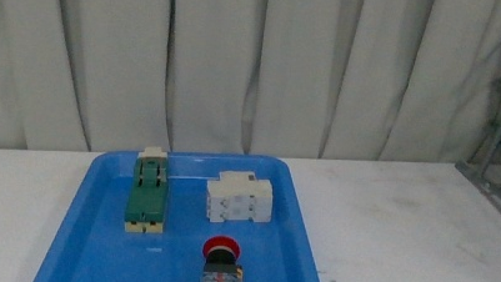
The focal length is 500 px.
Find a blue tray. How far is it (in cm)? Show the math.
Pixel: (105, 275)
Endpoints: (55, 235), (308, 246)
Size in pixels = √((308 - 55)² + (246 - 235)²) = 253 px
True size ≈ 26.2 cm
Depth = focal length × true size / size in pixels = 500 × 26.2 / 253 = 51.8 cm
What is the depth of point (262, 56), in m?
0.656
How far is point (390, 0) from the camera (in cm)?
61.1
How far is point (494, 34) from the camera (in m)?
0.626
